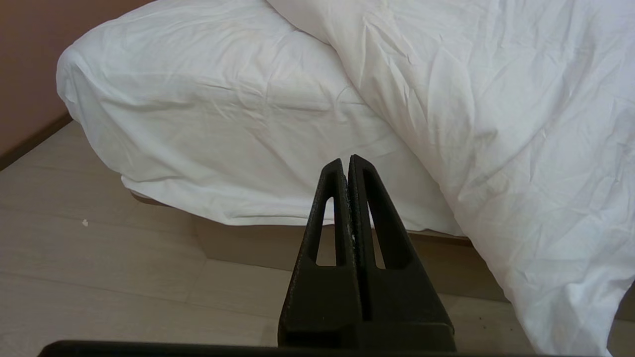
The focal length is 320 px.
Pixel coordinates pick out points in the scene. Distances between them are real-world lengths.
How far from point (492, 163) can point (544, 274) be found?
0.121m

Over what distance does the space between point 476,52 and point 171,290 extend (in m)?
0.813

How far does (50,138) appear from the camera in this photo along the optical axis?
4.155ft

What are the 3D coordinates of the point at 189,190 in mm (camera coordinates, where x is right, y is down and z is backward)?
(-237, 14, -602)

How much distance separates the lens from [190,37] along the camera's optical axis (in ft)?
1.734

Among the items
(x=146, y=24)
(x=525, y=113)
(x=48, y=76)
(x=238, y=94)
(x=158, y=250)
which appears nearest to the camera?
(x=525, y=113)

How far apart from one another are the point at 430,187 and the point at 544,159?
0.185 metres

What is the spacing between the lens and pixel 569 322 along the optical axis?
0.303 meters

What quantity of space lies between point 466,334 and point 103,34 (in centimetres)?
94.8

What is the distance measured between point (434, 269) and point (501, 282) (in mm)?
397

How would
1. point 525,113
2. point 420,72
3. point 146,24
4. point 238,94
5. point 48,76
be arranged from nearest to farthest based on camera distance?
point 525,113
point 420,72
point 238,94
point 146,24
point 48,76

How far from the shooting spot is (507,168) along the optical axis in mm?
338

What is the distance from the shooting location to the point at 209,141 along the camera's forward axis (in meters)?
0.544

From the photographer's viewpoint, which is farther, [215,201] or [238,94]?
[215,201]

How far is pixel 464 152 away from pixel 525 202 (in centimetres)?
8.3

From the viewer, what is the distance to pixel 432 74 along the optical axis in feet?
1.254

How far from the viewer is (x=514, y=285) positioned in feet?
1.093

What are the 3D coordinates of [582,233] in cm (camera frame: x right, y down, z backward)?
(25.3, 4.8, -30.5)

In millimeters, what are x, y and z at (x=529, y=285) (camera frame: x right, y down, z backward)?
(212, 102, -321)

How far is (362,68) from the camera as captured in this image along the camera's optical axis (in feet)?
1.415

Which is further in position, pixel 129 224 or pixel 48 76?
pixel 48 76

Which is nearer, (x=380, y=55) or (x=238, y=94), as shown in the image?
(x=380, y=55)

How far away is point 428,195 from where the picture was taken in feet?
1.666
